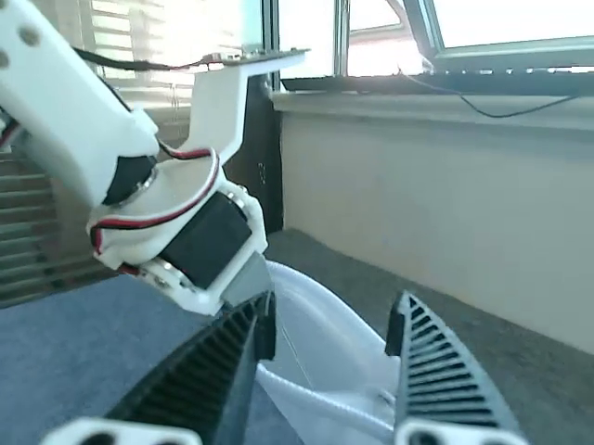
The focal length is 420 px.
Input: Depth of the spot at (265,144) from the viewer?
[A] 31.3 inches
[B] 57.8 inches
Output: [A]
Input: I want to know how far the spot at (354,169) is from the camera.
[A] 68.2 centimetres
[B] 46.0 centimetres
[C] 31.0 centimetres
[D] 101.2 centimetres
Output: [A]
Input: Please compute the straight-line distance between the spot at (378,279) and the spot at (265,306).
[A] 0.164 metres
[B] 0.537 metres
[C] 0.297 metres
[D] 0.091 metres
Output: [B]
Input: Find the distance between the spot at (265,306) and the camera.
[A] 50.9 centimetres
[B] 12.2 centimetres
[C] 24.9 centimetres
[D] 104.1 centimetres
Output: [B]
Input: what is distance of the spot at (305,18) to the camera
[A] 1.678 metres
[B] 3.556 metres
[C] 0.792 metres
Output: [C]
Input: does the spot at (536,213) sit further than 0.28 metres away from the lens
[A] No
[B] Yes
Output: [B]
